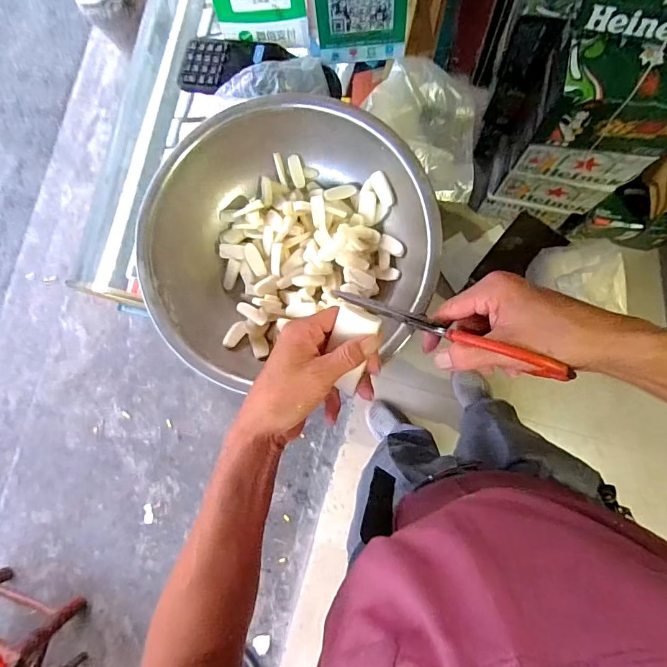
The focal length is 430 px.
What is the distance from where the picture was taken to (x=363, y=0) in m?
0.509

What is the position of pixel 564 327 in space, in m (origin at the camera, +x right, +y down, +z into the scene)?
(0.168, -0.004, 0.310)

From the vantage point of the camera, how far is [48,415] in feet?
6.598

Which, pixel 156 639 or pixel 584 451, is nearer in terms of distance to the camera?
pixel 156 639

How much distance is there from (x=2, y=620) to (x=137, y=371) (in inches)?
55.94

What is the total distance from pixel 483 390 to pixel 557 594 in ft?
4.232

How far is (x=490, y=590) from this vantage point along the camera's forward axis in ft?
0.857

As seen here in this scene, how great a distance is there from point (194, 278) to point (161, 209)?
89 millimetres

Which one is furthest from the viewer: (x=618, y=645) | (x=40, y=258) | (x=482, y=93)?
(x=40, y=258)

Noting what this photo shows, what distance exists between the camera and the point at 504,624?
9.18 inches

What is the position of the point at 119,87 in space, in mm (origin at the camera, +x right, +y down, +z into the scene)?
(-1103, -1266, 2198)

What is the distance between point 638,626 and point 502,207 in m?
1.510

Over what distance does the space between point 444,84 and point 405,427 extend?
1123 millimetres

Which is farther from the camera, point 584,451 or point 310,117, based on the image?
point 584,451

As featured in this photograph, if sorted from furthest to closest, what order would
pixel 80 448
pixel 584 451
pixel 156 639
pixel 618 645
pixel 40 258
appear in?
pixel 40 258 > pixel 80 448 > pixel 584 451 > pixel 156 639 > pixel 618 645

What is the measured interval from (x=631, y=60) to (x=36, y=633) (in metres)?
2.853

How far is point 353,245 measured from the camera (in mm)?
518

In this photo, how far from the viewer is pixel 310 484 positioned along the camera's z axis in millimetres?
1742

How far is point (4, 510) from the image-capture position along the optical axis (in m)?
2.072

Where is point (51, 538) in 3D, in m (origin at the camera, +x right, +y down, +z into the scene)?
(-1.335, 0.973, 2.020)

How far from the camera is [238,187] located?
0.561 m

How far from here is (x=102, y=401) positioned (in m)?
1.934

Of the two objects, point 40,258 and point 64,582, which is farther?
point 40,258
